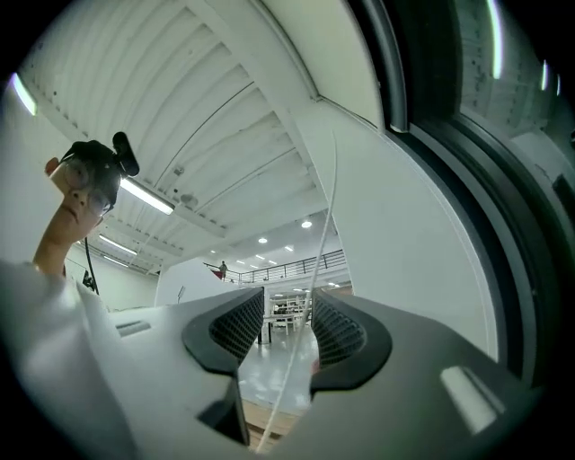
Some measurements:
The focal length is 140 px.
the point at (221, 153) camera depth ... 118.7 centimeters.
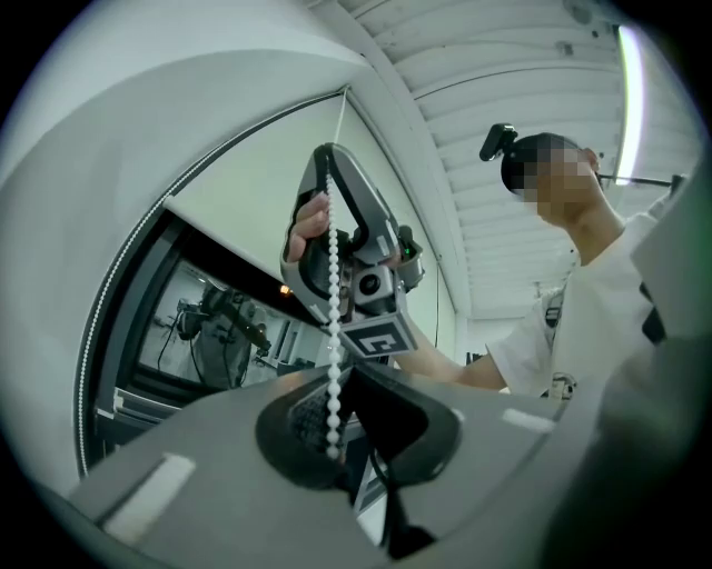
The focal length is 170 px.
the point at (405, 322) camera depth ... 11.6 centimeters.
